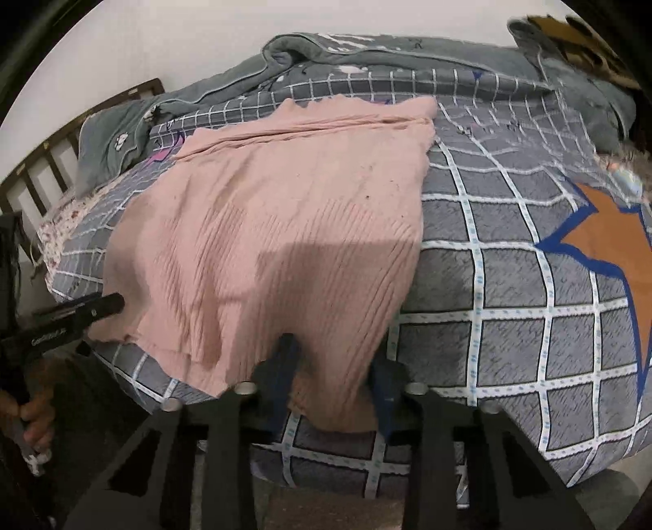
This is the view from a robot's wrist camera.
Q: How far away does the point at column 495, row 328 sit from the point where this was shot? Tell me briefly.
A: I'd estimate 9.8 cm.
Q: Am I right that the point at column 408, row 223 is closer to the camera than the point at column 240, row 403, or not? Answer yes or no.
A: No.
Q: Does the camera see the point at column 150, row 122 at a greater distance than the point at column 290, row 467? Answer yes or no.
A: Yes.
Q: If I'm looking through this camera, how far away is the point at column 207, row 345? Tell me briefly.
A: Somewhere near 12.5 cm.
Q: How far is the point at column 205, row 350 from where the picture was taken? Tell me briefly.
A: Somewhere near 12.4 cm.
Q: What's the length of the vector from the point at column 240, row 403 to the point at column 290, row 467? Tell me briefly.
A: Estimated: 6.3 cm.
